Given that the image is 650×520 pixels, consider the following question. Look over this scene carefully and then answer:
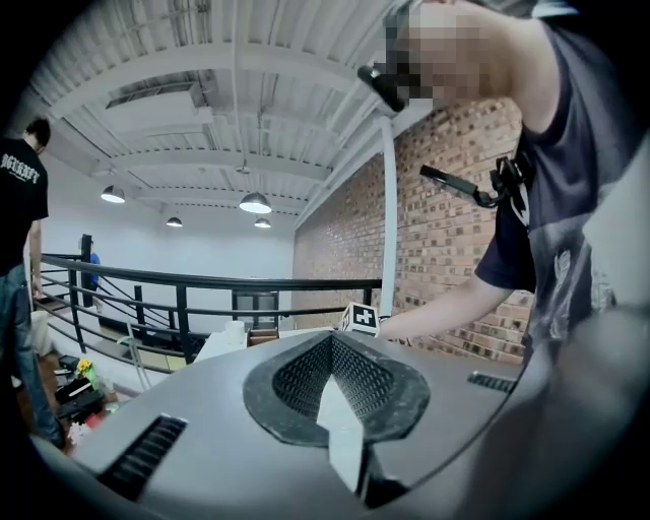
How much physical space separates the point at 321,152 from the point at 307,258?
8.079ft

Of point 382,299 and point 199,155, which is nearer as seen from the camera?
point 382,299

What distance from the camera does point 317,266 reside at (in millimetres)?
3131

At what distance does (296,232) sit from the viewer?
570.0cm

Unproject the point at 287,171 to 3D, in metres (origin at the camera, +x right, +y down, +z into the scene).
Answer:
(-0.698, -1.584, 2.528)

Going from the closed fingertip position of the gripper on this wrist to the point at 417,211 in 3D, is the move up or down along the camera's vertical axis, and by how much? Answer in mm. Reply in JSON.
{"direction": "up", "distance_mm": 402}

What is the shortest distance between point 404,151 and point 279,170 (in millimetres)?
2144

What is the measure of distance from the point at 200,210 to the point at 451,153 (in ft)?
20.847

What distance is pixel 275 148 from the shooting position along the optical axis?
219.1 cm

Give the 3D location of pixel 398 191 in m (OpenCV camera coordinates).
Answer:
(0.631, -0.584, 1.208)

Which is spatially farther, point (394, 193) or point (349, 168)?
point (349, 168)

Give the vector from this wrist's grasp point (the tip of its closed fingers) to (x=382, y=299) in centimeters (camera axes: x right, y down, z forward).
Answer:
(41.9, 26.0, 100.0)

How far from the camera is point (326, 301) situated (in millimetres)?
2566

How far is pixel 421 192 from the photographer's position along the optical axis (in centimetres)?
98.4

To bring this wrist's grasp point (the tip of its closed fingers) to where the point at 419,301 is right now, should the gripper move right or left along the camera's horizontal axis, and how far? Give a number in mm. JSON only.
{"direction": "right", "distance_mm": 655}

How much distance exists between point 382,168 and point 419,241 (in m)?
0.917

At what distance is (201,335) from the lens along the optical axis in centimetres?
78.4

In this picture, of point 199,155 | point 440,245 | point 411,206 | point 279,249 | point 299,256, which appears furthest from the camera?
point 279,249

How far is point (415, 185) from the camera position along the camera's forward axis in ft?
3.387

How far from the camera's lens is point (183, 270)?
4.076m

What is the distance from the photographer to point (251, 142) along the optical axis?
78.51 inches

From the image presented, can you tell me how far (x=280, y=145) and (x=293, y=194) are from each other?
1956mm

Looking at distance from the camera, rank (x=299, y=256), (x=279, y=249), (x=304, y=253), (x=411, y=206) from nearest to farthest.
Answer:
(x=411, y=206)
(x=304, y=253)
(x=299, y=256)
(x=279, y=249)

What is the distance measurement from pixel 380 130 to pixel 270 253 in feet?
16.071

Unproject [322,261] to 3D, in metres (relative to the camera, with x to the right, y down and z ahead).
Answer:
(-0.075, 0.065, 2.902)

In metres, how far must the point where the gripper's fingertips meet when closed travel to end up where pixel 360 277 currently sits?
1.667

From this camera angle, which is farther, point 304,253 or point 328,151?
point 304,253
